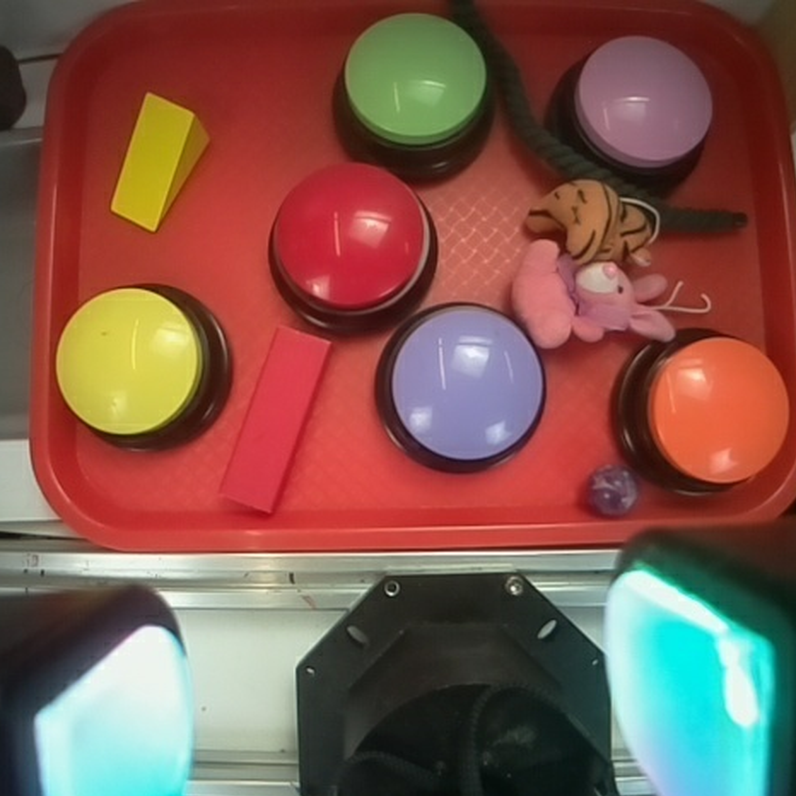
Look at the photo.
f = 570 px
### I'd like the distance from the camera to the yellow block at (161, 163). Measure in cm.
Looks like 28.9 centimetres.

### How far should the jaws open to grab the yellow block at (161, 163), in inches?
Roughly 1.4 inches.

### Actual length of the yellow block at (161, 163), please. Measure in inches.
I make the yellow block at (161, 163) about 2.6 inches.

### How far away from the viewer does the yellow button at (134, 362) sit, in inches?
The depth is 10.4 inches.

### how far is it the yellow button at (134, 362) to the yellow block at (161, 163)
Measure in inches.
I'd say 4.3 inches.

